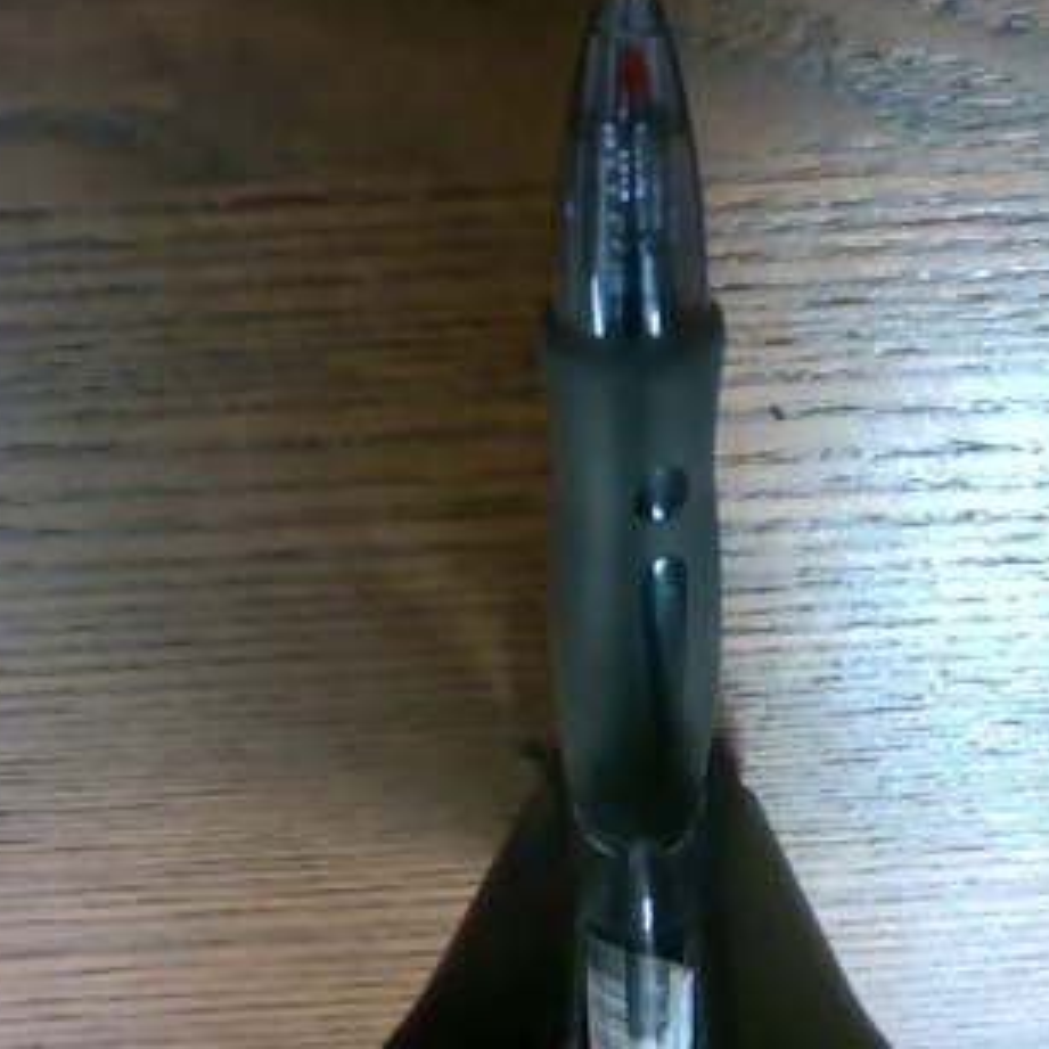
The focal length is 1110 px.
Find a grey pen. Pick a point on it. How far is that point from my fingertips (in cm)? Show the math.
Where the fingertips would meet: pixel (643, 837), depth ≈ 9.5 cm
Grey pen: pixel (630, 329), depth ≈ 6.9 cm
Ahead = object depth - fingertip depth = 6.9 - 9.5 = -2.6 cm
Right of the fingertips ≈ -0.1 cm
Down from the fingertips ≈ -4.1 cm
Distance = sqrt(ahead^2 + right^2 + down^2) = sqrt((-2.6)^2 + (-0.1)^2 + (-4.1)^2) = 4.9 cm
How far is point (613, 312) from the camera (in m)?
0.069
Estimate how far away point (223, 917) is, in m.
0.104
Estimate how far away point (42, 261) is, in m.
0.071
